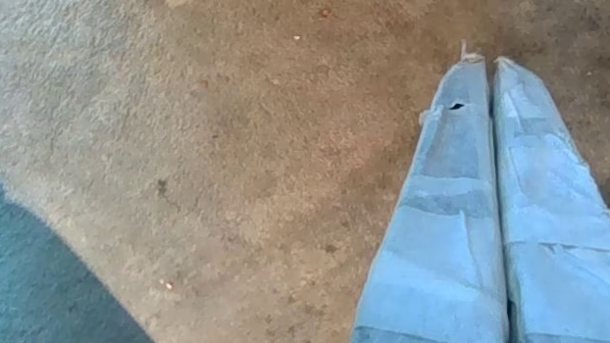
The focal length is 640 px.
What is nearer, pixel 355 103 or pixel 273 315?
pixel 355 103

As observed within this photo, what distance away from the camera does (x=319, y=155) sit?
0.577 meters

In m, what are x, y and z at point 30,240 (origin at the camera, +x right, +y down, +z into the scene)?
(-0.252, 0.063, 0.666)

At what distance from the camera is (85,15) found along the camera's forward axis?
58.5 cm

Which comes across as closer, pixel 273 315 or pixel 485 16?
pixel 485 16

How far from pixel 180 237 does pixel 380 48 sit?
0.848ft

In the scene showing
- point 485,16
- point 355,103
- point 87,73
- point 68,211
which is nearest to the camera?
point 485,16

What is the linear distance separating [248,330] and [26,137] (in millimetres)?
271

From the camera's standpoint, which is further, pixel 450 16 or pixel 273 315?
pixel 273 315

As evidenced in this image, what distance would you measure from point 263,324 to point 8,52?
13.29 inches

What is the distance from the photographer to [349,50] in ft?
1.781

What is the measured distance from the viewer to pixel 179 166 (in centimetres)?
60.9

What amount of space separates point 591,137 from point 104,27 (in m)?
0.436

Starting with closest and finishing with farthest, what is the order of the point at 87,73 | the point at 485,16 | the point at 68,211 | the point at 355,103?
the point at 485,16 < the point at 355,103 < the point at 87,73 < the point at 68,211

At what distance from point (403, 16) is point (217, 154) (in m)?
0.209

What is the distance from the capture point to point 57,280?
2.209 feet

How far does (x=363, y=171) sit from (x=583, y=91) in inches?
8.09

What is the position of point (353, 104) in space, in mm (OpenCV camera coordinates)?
(43, -59, 556)

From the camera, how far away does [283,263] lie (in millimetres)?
616

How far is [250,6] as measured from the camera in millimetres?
550

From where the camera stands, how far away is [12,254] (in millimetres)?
675

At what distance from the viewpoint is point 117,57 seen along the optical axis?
59.1 centimetres

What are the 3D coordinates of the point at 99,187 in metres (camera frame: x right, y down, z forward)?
(-0.184, 0.013, 0.634)
